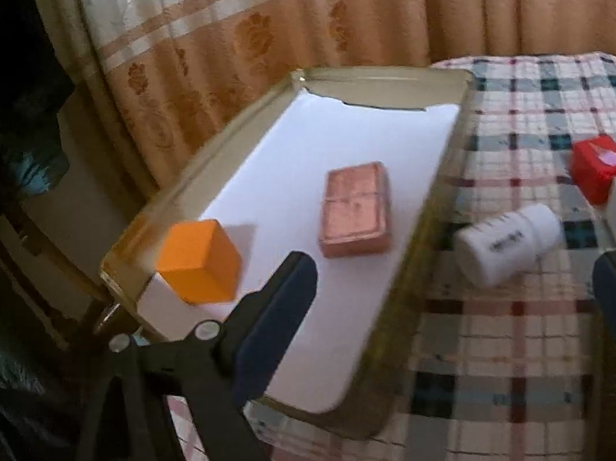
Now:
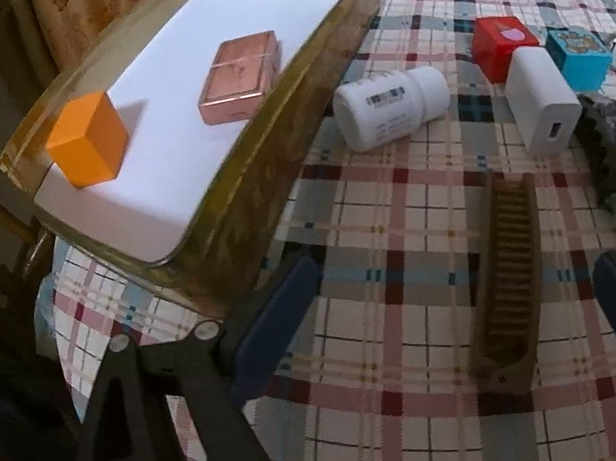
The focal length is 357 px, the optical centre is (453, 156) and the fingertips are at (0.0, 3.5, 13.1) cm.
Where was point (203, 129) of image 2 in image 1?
[327, 265]
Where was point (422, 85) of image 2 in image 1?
[536, 226]
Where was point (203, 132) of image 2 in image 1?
[327, 269]
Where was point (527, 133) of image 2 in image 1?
out of view
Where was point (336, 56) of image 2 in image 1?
[443, 186]
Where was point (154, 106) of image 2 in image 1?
[265, 230]
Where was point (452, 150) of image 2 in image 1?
[563, 279]
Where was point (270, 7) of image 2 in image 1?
[368, 126]
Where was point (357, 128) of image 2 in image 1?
[481, 271]
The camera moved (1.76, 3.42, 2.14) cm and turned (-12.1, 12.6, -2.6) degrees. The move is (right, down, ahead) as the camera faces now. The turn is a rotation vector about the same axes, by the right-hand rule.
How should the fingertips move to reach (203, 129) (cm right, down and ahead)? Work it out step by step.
Match in image 1: (327, 265)
Lens distortion: too large to triangulate
Depth by eye ≈ 16.7 cm
Right of the camera ≈ -14.3 cm
Down from the camera ≈ -1.6 cm
From the fingertips = (right, down, depth) - fingertips = (-14.3, -1.6, 16.7) - (0.0, 3.5, 13.1) = (-14.3, -5.1, 3.6) cm
Is that point where the fingertips would close? no
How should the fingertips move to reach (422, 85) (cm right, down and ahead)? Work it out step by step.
Match in image 1: (536, 226)
Lens distortion: small
Corrected for the turn = (536, 226) rotated by (12.1, -12.6, 2.6) degrees = (454, 150)
Shift in y = 150 - 85 = 65 px
Pixels from centre = 150 - 156 = -6 px
Depth = (focal length × move down - pixels from centre × move ahead) / shift = (357 × 3.42 - (-6) × 2.14) / 65 = (1220.94 - (-12.84)) / 65 = 1233.78 / 65 = 19.0 cm
Right of the camera = (x - centre x) × depth / focal length = (422 - 453) × 19.0 / 357 = -1.6 cm
Down from the camera = (y - centre y) × depth / focal length = (85 - 156) × 19.0 / 357 = -3.8 cm
From the fingertips = (right, down, depth) - fingertips = (-1.6, -3.8, 19.0) - (0.0, 3.5, 13.1) = (-1.6, -7.3, 5.9) cm
Is that point where the fingertips would close? no
